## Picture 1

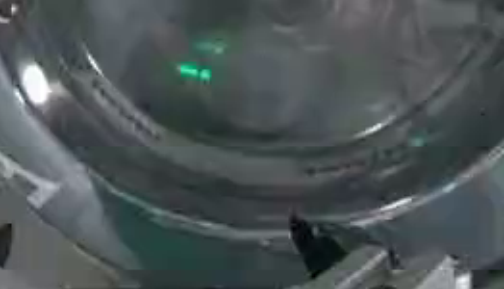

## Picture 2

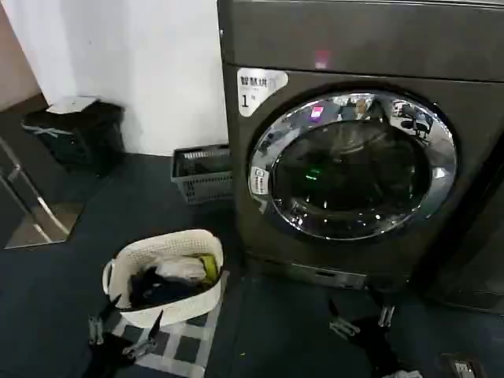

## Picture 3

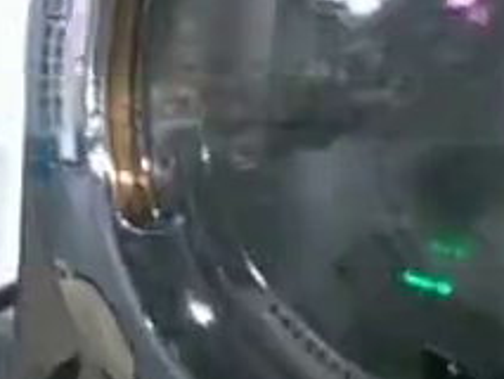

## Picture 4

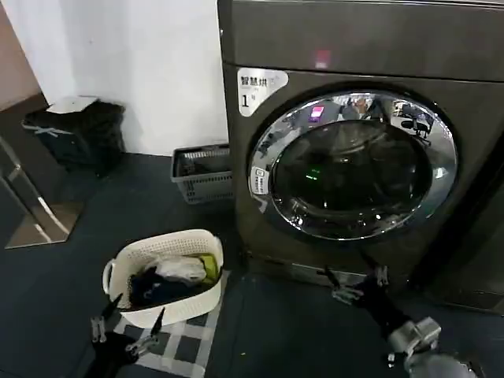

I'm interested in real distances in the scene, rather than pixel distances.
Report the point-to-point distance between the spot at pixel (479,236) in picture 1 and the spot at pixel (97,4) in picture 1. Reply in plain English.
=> The real-world distance between the spot at pixel (479,236) in picture 1 and the spot at pixel (97,4) in picture 1 is approximately 328 millimeters.
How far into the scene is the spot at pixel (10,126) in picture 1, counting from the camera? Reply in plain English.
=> Looking through the camera, the spot at pixel (10,126) in picture 1 is about 468 millimeters away.
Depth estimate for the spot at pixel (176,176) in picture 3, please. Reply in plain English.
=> The spot at pixel (176,176) in picture 3 lies at roughly 491 millimeters from the camera.
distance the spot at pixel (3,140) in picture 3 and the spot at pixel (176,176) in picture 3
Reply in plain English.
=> The spot at pixel (3,140) in picture 3 and the spot at pixel (176,176) in picture 3 sit about 1257 millimeters from each other.
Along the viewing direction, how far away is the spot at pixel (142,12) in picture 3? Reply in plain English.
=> The depth at the spot at pixel (142,12) in picture 3 is 471 millimeters.
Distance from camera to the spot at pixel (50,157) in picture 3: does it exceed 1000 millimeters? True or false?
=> False
